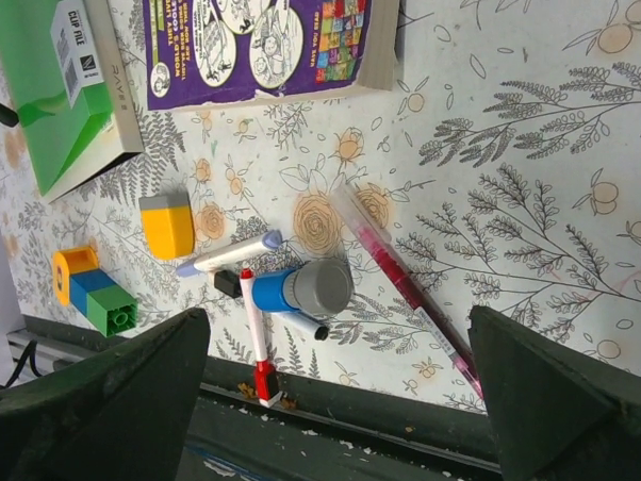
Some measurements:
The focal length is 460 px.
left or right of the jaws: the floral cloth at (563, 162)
Right

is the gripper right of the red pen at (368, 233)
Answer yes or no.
No

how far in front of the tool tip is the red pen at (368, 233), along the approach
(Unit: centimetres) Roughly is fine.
10 cm

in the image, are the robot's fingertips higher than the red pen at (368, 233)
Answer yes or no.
No

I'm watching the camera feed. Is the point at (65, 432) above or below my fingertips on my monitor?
Below

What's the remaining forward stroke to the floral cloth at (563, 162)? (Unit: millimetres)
79 mm

